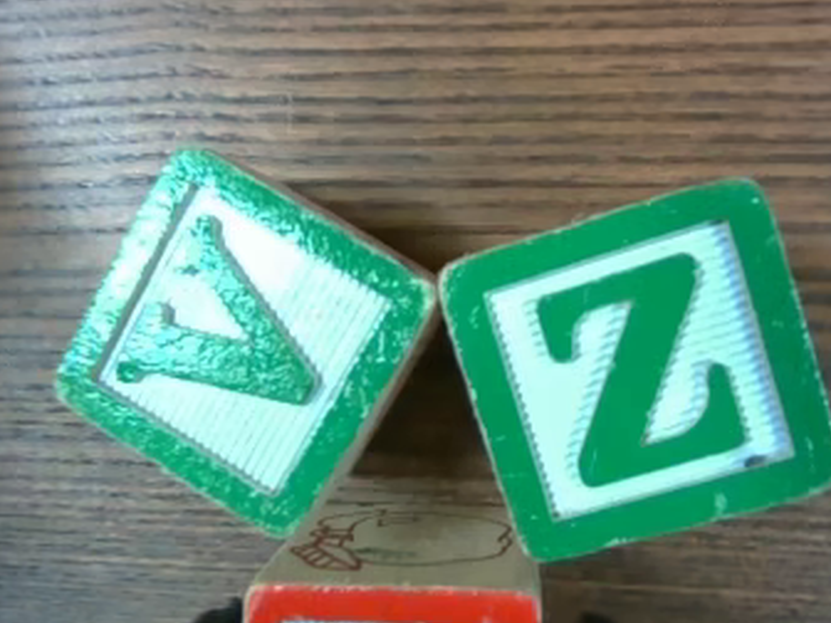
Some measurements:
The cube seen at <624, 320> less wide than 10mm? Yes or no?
No
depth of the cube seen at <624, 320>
7cm
